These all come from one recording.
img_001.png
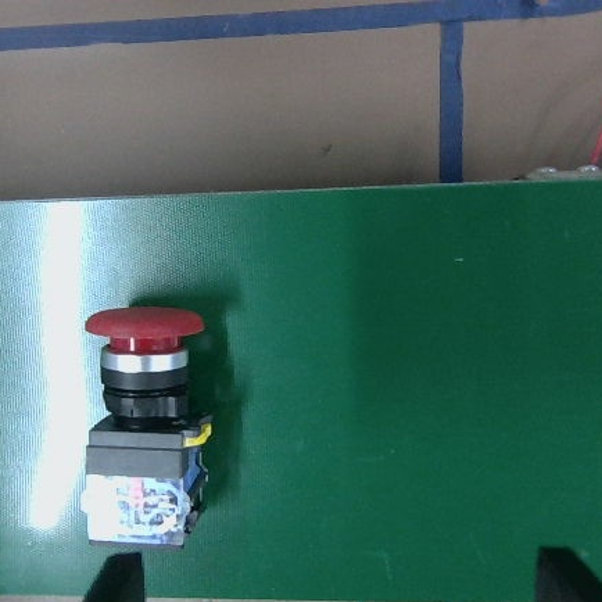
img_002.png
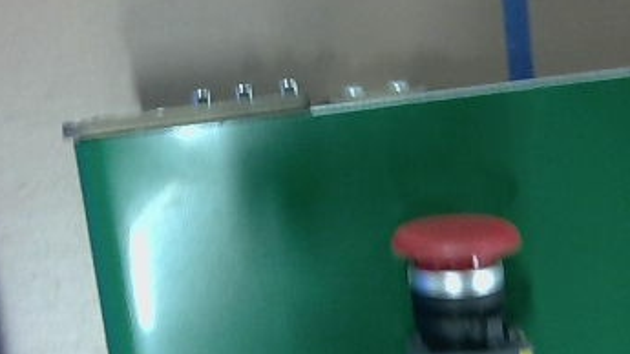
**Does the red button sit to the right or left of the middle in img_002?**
right

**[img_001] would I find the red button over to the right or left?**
left

